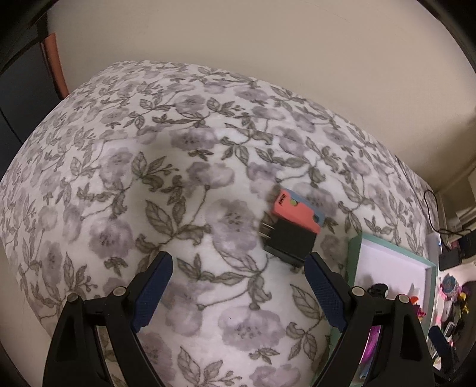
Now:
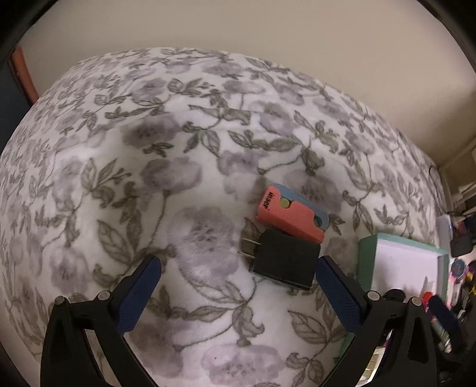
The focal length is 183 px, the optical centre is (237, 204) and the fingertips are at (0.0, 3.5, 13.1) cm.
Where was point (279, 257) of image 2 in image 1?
[287, 238]
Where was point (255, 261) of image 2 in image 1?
[269, 240]
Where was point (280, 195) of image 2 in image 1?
[291, 197]
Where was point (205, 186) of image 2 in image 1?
[236, 186]
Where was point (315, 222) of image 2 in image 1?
[314, 219]
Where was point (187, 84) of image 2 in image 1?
[223, 104]
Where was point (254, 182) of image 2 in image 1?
[272, 187]
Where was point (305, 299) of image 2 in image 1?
[303, 278]
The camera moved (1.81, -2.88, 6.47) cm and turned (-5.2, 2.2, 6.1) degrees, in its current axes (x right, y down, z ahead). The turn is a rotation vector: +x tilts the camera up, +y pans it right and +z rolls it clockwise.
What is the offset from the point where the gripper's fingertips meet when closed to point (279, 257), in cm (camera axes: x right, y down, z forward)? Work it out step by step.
In image 1: (287, 238)
Lens distortion: small
Without the rotation = (287, 238) rotated by (5.2, -2.2, -6.1) degrees = (281, 216)
Shift in y = 216 - 257 = -41 px
Pixels from centre = 216 - 204 = 12 px
Depth = (focal length × move down - pixels from centre × move ahead) / shift = (183 × (-2.88) - 12 × 6.47) / (-41) = (-527.04 - 77.64) / (-41) = -604.68 / (-41) = 14.7 cm
Right of the camera ≈ 3.5 cm
Down from the camera ≈ 4.4 cm
From the fingertips = (right, down, depth) - fingertips = (3.5, 4.4, 14.7) - (0.0, 3.5, 13.1) = (3.5, 0.9, 1.6) cm
Between the fingers? maybe
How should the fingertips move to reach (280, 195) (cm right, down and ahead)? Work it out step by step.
In image 1: (291, 197)
Lens distortion: small
Without the rotation = (291, 197) rotated by (5.2, -2.2, -6.1) degrees = (282, 175)
Shift in y = 175 - 195 = -20 px
Pixels from centre = 175 - 204 = -29 px
Depth = (focal length × move down - pixels from centre × move ahead) / shift = (183 × (-2.88) - (-29) × 6.47) / (-20) = (-527.04 - (-187.63)) / (-20) = -339.41 / (-20) = 17.0 cm
Right of the camera = (x - centre x) × depth / focal length = (280 - 237) × 17.0 / 183 = 4.0 cm
Down from the camera = (y - centre y) × depth / focal length = (195 - 204) × 17.0 / 183 = -0.8 cm
From the fingertips = (right, down, depth) - fingertips = (4.0, -0.8, 17.0) - (0.0, 3.5, 13.1) = (4.0, -4.3, 3.9) cm
Between the fingers? no
